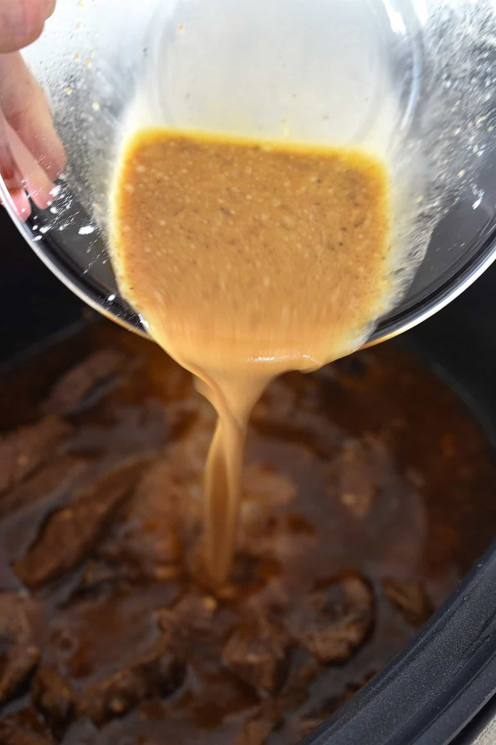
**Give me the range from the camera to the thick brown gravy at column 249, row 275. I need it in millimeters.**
363 millimeters

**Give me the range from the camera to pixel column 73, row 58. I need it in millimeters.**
361 millimeters

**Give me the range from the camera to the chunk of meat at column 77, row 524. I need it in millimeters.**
469 millimeters

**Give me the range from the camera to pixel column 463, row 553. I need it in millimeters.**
471 millimeters

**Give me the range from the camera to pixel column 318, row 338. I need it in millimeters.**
369 millimeters

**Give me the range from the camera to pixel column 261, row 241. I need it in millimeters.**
363 millimeters

